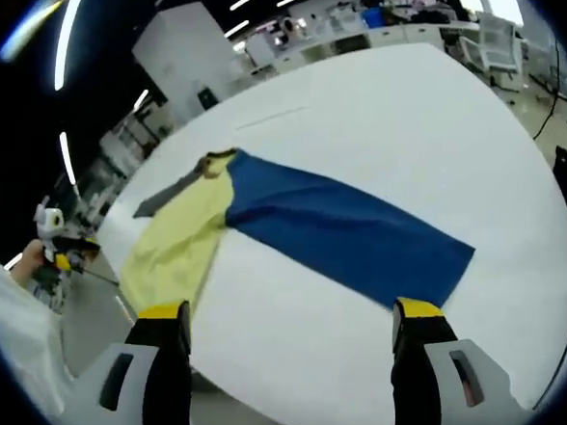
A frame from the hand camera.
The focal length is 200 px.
How far from the camera would you say the point at 139,115 is? Say it as you would aloud. One hundred sixty-one inches.
How far from the camera would you say the point at 303,290 is? Say it as you would aloud. Eight inches.
How far from the camera would you say the point at 196,123 is? Say it as you would aloud. Forty-eight inches.
How far from the camera would you say the point at 418,240 is? Say it as you would aloud. Six inches.
How far from the camera would you say the point at 388,350 is? Say it as you would aloud. Five inches.
How far from the camera would you say the point at 394,105 is? Say it as you would aloud. Twelve inches.
Tell me the distance between the point at 388,350 and the point at 303,290. Say it as you would aloud. Four inches.
Give the depth of the point at 436,223 relative to the camera. Say it as you would aloud. Six inches.
